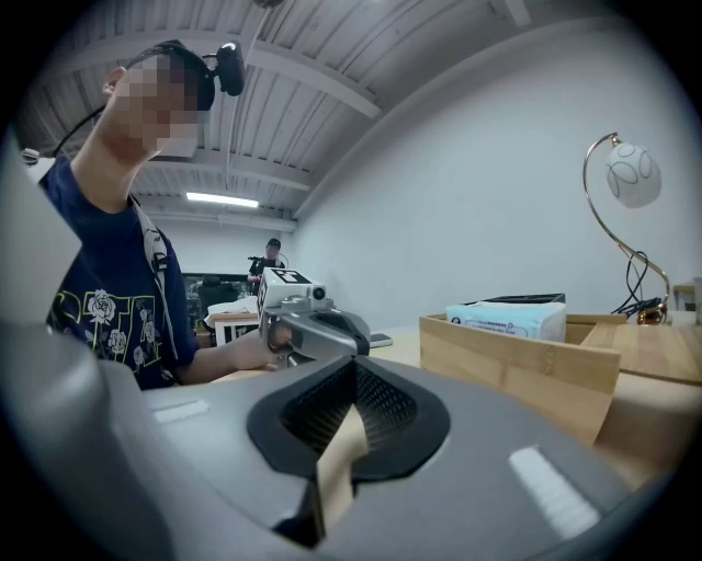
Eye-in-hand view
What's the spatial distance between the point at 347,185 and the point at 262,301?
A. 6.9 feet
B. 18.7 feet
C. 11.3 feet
A.
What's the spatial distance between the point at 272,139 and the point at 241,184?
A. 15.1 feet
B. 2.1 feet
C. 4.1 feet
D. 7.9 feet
C.
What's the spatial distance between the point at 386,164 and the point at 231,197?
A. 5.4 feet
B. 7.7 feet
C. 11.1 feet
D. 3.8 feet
B.
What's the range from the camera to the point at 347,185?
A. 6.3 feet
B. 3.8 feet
A.
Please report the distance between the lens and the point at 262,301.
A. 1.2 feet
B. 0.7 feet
B.
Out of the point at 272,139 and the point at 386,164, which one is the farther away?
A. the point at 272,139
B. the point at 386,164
A.
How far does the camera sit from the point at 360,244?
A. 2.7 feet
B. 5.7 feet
B.
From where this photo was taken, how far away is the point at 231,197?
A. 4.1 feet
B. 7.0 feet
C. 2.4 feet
B.
